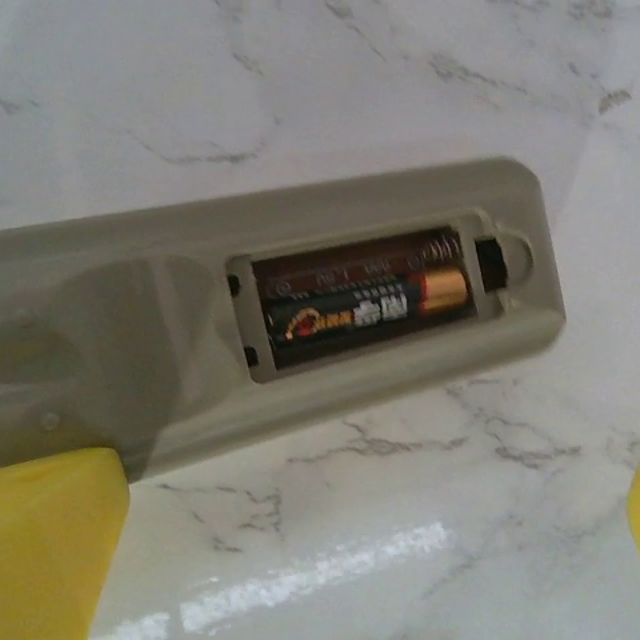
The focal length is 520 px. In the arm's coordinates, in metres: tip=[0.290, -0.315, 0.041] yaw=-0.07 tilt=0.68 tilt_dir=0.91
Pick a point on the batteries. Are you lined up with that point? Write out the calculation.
Batteries: at (368, 310)
Spot straight below the gripper: (326, 447)
Error right in the image ≈ 0.002 m
Error up in the image ≈ 0.032 m
Image right, in the arm's axes = (cos(yaw), sin(yaw)) = (cos(-0.07), sin(-0.07)) = (0.998, -0.070)
Image up, in the arm's axes = (-sin(yaw), cos(yaw)) = (0.070, 0.998)
Move = error right × image right + error up × image up = 0.002 × (0.998, -0.070) + 0.032 × (0.070, 0.998) = (0.004, 0.032) m
Target = tip + move = (0.290, -0.315) + (0.004, 0.032) = (0.294, -0.283) m
Length of the move = √(0.004² + 0.032²) = 0.032 m
Lined up (within 0.02 m)? 0.032 ≥ 0.02, so no
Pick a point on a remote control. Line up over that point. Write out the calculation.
Remote control: at (283, 279)
Spot straight below the gripper: (326, 447)
Error right in the image ≈ -0.016 m
Error up in the image ≈ 0.037 m
Image right, in the arm's axes = (cos(yaw), sin(yaw)) = (cos(-0.07), sin(-0.07)) = (0.998, -0.070)
Image up, in the arm's axes = (-sin(yaw), cos(yaw)) = (0.070, 0.998)
Move = error right × image right + error up × image up = -0.016 × (0.998, -0.070) + 0.037 × (0.070, 0.998) = (-0.013, 0.038) m
Target = tip + move = (0.290, -0.315) + (-0.013, 0.038) = (0.277, -0.277) m
Length of the move = √((-0.013)² + 0.038²) = 0.040 m
Lined up already (within 0.02 m)? 0.040 ≥ 0.02, so no
